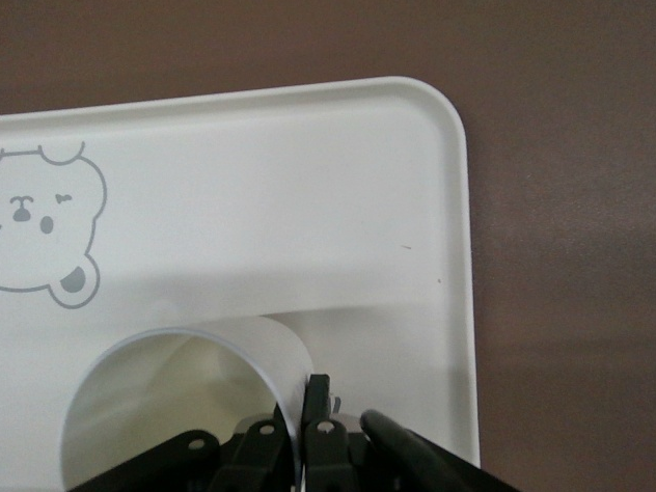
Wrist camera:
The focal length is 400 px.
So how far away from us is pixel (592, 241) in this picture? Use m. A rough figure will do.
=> 0.18 meters
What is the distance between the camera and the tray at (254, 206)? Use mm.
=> 202 millimeters
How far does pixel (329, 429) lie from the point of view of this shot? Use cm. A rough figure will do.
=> 12 centimeters
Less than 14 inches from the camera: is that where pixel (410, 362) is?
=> Yes
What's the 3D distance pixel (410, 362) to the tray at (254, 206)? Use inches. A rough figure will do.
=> 4 inches
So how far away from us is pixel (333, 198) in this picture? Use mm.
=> 195 millimeters
